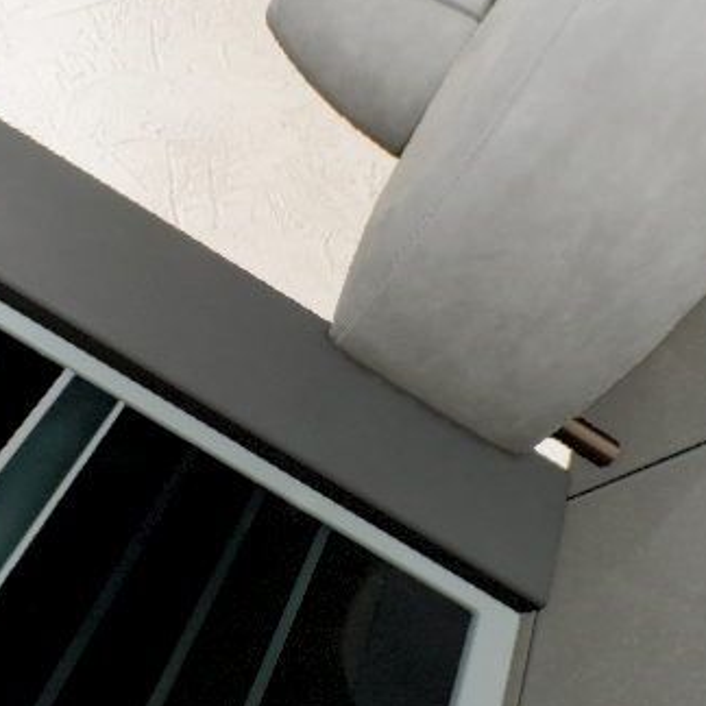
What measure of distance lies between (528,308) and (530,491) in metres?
0.44

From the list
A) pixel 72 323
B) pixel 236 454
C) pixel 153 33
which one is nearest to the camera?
pixel 72 323

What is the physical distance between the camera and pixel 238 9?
1781 millimetres

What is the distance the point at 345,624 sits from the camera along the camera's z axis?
4.09 ft

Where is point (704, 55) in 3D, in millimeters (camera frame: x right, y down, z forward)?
(490, -423, 1028)

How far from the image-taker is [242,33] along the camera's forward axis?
1744 millimetres

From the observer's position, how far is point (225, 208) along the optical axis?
1.46m

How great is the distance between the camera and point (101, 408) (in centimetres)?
121

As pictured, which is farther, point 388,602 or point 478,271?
point 388,602

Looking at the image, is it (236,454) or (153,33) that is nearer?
(236,454)

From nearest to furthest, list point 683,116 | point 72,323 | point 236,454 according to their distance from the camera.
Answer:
point 683,116
point 72,323
point 236,454

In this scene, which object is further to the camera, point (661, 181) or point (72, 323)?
point (72, 323)

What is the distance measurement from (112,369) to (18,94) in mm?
627

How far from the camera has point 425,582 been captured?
1.34 metres

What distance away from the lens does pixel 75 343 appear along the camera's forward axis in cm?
122

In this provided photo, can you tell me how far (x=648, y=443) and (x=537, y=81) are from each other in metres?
0.68

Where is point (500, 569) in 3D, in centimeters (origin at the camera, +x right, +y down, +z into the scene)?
(26, 39, 131)

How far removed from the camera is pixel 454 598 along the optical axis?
134 cm

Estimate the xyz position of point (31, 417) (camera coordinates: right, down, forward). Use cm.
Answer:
(-56, 11, 115)

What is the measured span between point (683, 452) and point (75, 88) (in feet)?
4.51

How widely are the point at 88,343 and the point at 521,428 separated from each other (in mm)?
804

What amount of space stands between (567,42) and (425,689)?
42.4 inches

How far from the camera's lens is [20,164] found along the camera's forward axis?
125 cm
